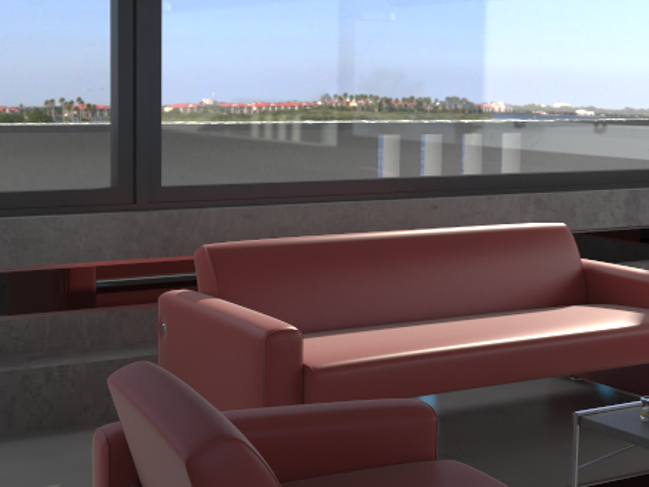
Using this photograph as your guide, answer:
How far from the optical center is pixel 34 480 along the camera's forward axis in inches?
204

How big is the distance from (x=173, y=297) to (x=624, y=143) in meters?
3.83

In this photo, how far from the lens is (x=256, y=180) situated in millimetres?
6903

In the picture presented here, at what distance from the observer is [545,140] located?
26.2ft

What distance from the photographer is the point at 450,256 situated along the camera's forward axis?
6437mm

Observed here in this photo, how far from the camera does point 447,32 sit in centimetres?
747

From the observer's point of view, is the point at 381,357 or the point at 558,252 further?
the point at 558,252

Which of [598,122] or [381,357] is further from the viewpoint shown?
[598,122]

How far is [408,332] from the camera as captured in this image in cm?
577

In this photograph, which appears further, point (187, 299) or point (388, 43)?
point (388, 43)

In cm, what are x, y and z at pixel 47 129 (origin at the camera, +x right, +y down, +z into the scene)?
(-137, -57, 624)

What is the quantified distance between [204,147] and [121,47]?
28.2 inches

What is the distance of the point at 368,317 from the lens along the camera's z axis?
6119mm

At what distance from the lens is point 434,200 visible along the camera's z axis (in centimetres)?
738

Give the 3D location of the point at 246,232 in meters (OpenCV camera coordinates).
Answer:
(-0.42, -0.06, 6.74)

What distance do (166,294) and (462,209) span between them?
2.33m

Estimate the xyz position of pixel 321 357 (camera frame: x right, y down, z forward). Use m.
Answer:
(-0.01, 0.47, 5.19)

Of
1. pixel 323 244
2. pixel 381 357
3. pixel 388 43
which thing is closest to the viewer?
pixel 381 357

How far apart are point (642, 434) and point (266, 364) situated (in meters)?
1.46

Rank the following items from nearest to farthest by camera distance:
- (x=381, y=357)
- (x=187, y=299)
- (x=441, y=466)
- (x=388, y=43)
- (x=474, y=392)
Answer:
1. (x=441, y=466)
2. (x=381, y=357)
3. (x=187, y=299)
4. (x=474, y=392)
5. (x=388, y=43)

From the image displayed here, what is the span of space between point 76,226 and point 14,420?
999 mm

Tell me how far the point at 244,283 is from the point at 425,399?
1367 mm

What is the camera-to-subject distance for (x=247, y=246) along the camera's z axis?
5.91m
